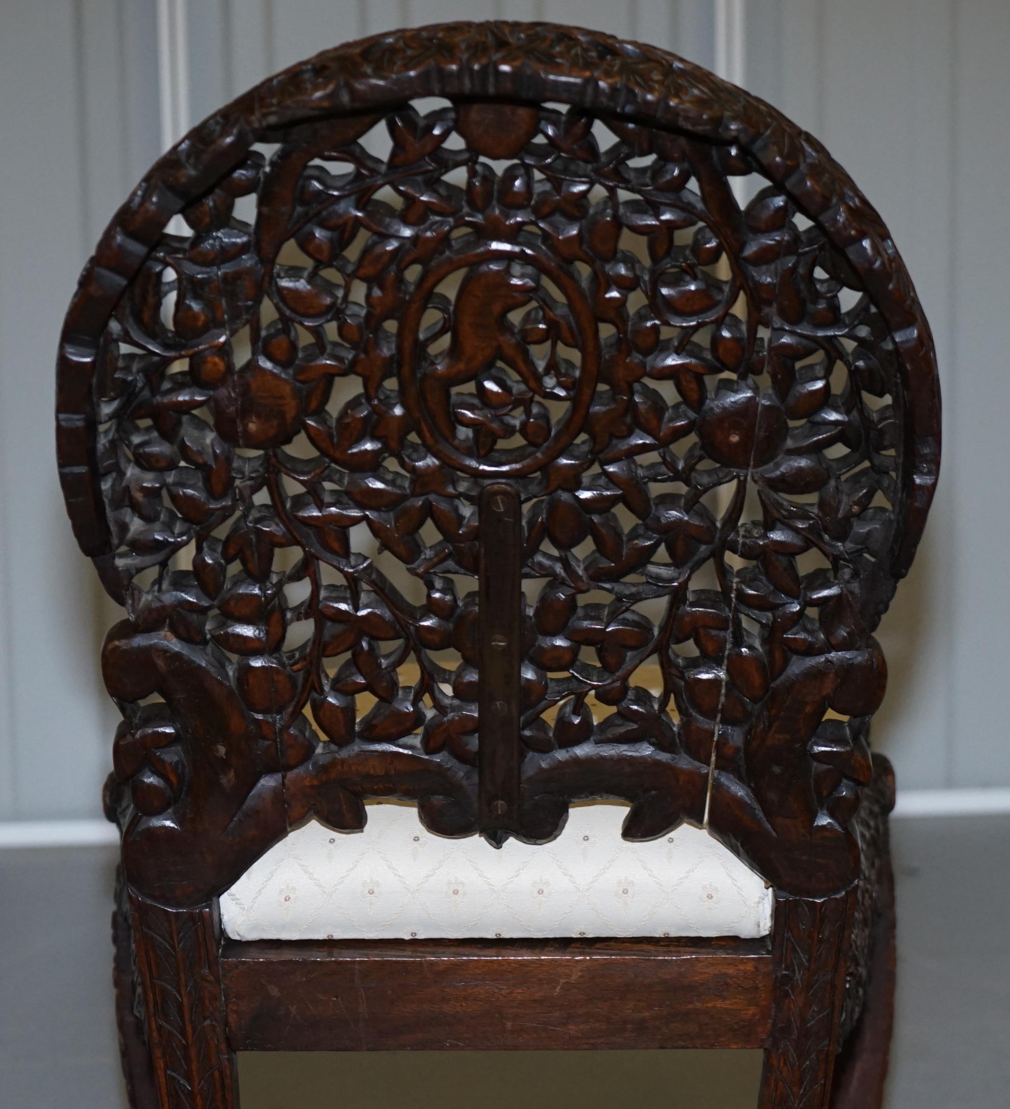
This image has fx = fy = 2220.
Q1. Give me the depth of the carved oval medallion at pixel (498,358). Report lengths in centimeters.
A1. roughly 126.8 cm

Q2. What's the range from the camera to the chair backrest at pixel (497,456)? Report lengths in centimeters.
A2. roughly 128.8 cm

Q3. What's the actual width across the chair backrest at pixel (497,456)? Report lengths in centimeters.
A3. roughly 50.7 cm

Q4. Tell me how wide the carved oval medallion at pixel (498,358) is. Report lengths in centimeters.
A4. roughly 11.2 cm

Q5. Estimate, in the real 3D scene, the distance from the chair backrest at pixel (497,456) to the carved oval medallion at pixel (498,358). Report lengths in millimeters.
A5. roughly 58 mm

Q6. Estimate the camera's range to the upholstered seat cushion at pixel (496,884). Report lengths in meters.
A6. roughly 1.376 m

